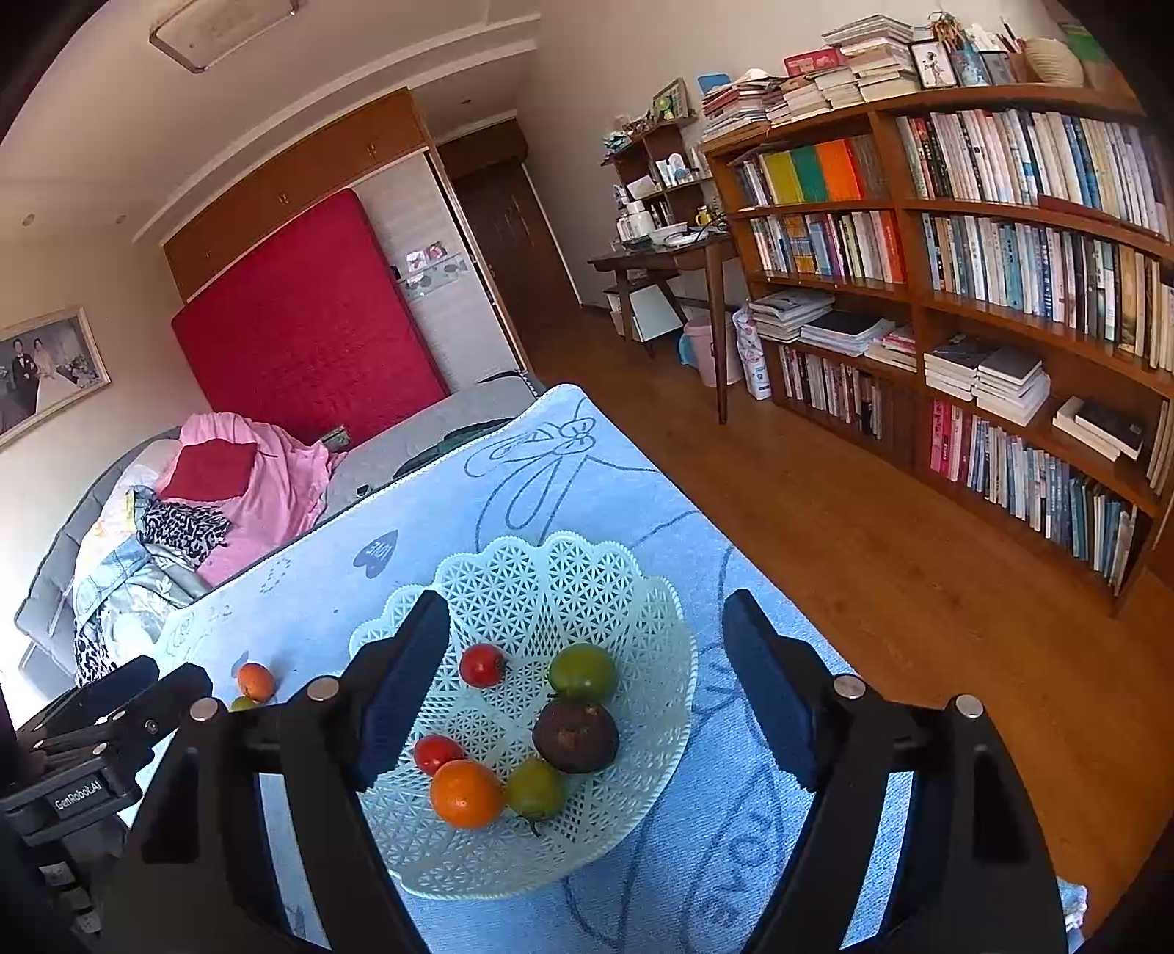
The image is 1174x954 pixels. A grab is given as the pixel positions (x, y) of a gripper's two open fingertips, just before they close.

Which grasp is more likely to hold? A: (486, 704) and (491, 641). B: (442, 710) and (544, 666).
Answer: A

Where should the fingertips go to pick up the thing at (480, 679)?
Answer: [[440, 691], [537, 647]]

